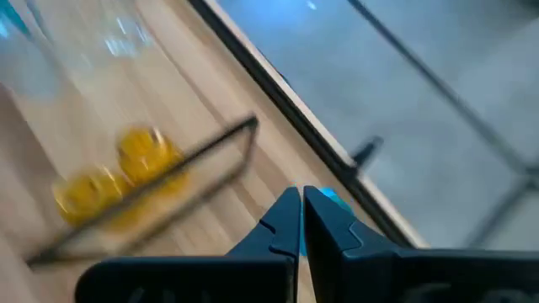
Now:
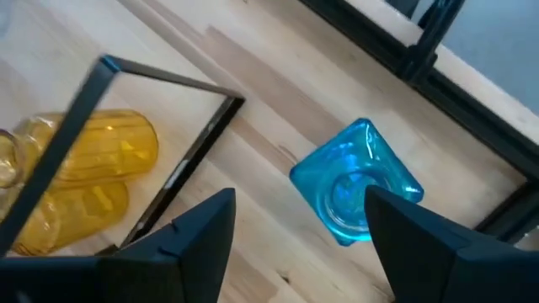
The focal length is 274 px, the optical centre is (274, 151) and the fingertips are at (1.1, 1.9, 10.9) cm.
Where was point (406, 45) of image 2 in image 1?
[350, 167]
